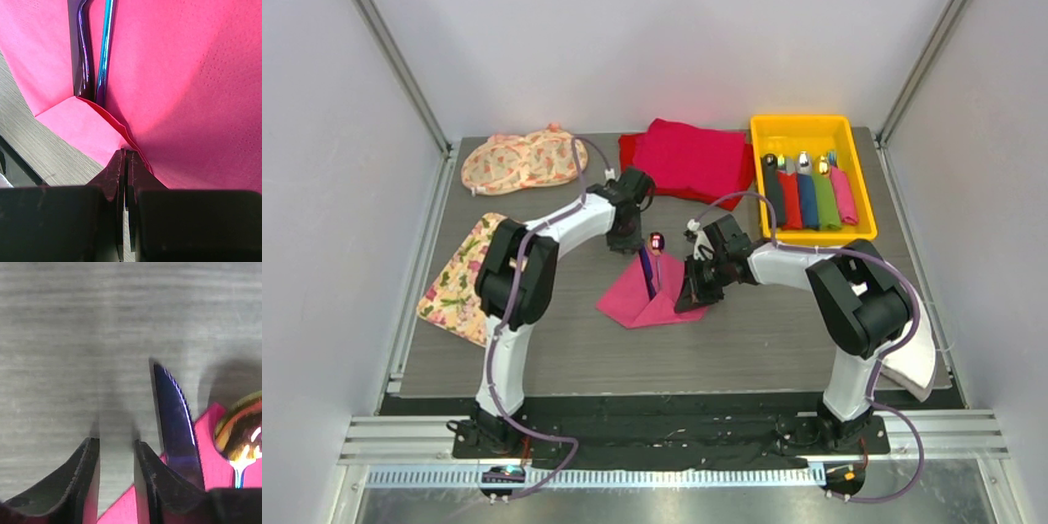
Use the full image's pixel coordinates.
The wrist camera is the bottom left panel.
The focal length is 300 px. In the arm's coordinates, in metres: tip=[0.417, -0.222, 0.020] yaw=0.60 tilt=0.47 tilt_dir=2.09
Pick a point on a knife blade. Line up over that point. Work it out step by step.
Knife blade: at (175, 428)
Where the gripper would land: (115, 442)
Error right in the image ≈ 0.029 m
Error up in the image ≈ 0.009 m
Image right, in the arm's axes = (cos(yaw), sin(yaw)) = (cos(0.60), sin(0.60)) = (0.825, 0.565)
Image up, in the arm's axes = (-sin(yaw), cos(yaw)) = (-0.565, 0.825)
Move = error right × image right + error up × image up = 0.029 × (0.825, 0.565) + 0.009 × (-0.565, 0.825) = (0.019, 0.024) m
New position = tip + move = (0.417, -0.222) + (0.019, 0.024) = (0.436, -0.198) m
Distance to move = √(0.019² + 0.024²) = 0.031 m
Lined up already (within 0.02 m)? 0.031 ≥ 0.02, so no
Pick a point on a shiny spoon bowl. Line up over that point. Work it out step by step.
Shiny spoon bowl: at (259, 422)
Where the gripper would land: (115, 442)
Error right in the image ≈ 0.058 m
Error up in the image ≈ 0.025 m
Image right, in the arm's axes = (cos(yaw), sin(yaw)) = (cos(0.60), sin(0.60)) = (0.825, 0.565)
Image up, in the arm's axes = (-sin(yaw), cos(yaw)) = (-0.565, 0.825)
Move = error right × image right + error up × image up = 0.058 × (0.825, 0.565) + 0.025 × (-0.565, 0.825) = (0.034, 0.053) m
New position = tip + move = (0.417, -0.222) + (0.034, 0.053) = (0.451, -0.169) m
Distance to move = √(0.034² + 0.053²) = 0.063 m
Lined up already (within 0.02 m)? 0.063 ≥ 0.02, so no
